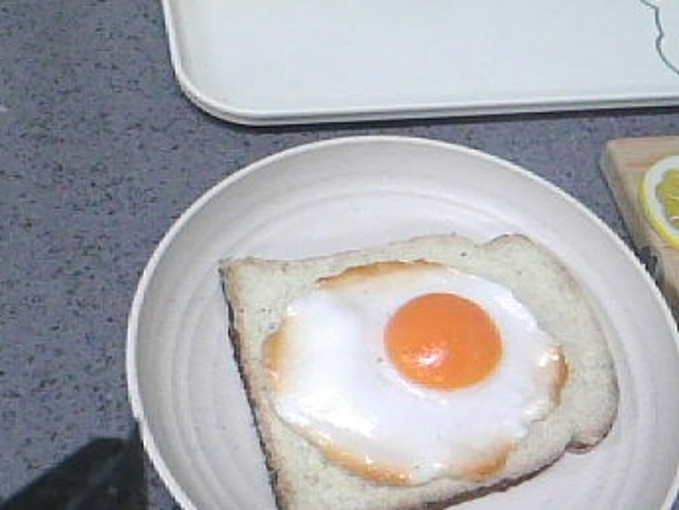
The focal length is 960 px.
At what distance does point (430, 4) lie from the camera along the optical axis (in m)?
0.493

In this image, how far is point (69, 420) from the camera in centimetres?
33.2

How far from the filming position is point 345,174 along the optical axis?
1.296ft

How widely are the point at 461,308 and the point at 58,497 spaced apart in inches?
10.36

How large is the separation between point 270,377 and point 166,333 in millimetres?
43

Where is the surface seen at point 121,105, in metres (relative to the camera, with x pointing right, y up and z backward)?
(-0.091, 0.063, -0.422)

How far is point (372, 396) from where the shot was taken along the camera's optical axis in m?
0.322

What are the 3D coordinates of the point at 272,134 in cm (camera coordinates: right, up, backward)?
(-2.9, 5.2, -42.4)

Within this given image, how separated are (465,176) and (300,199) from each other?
69 millimetres

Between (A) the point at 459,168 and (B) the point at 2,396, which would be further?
(A) the point at 459,168

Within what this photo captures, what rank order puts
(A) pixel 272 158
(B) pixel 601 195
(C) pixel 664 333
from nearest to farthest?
1. (C) pixel 664 333
2. (A) pixel 272 158
3. (B) pixel 601 195

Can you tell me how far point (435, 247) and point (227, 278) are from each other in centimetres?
8.1

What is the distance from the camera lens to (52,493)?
9.1 cm

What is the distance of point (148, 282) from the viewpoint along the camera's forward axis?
0.339m

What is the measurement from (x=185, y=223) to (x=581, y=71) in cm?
22.9

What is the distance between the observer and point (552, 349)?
1.137ft

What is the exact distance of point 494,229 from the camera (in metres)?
0.396

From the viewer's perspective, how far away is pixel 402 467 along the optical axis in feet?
1.023

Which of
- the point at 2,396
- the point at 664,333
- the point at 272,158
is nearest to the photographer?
the point at 2,396

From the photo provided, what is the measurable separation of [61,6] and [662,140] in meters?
0.279

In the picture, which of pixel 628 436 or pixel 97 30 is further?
pixel 97 30

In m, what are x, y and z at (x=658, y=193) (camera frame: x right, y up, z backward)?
(0.138, 0.027, -0.408)

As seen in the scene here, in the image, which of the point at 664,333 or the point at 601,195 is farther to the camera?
the point at 601,195
